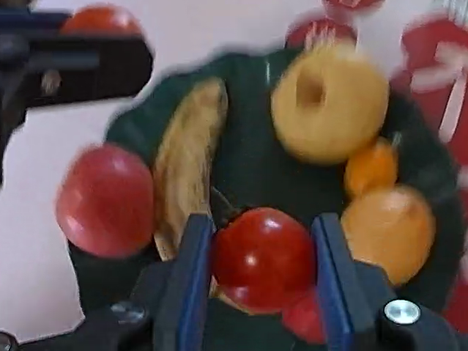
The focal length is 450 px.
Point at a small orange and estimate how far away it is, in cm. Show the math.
Pixel: (371, 169)
Edges: (344, 175), (397, 158)
Span in the image = √((397 - 344)² + (175 - 158)²) = 56 px
Actual span ≈ 3.3 cm
Depth = focal length · actual span / span in the image = 450 · 3.3 / 56 = 26.5 cm
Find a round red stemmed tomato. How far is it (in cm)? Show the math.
Pixel: (261, 259)
Edges: (224, 290), (305, 228)
Span in the image = √((305 - 224)² + (290 - 228)²) = 102 px
Actual span ≈ 2.5 cm
Depth = focal length · actual span / span in the image = 450 · 2.5 / 102 = 11.0 cm
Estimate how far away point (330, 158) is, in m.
0.260
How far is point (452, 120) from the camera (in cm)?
29.8
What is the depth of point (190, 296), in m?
0.084
